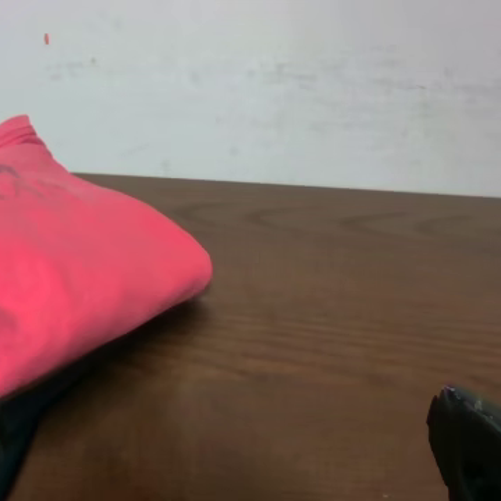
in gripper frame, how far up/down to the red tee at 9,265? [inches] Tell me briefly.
Move 1.3 in down.
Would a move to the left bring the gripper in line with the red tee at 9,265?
Yes.
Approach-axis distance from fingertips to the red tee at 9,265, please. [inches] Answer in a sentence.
The approach depth from the fingertips to the red tee at 9,265 is about 5.1 in.
